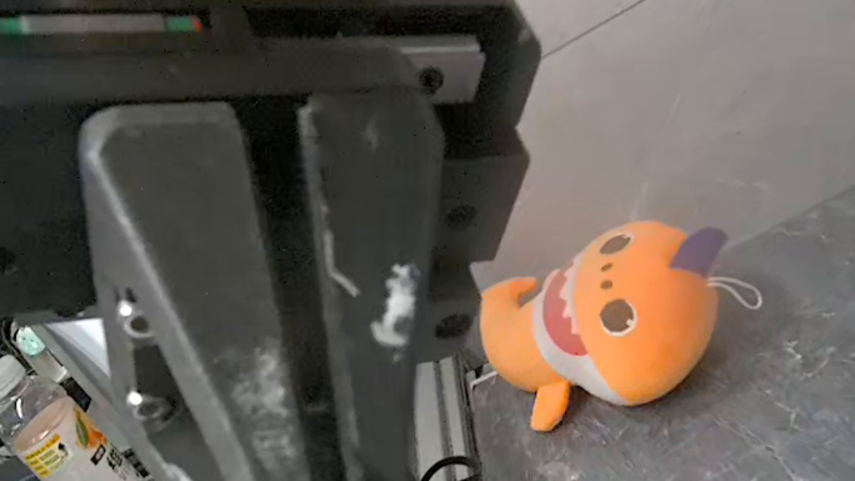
From this view, does the orange plush toy near (x=606, y=334) appear wider than 7 cm?
A. Yes
B. No
A
Would the orange plush toy near (x=606, y=334) have to shift to the right or to the left to be centred horizontally in the shot?
A. left
B. right
A
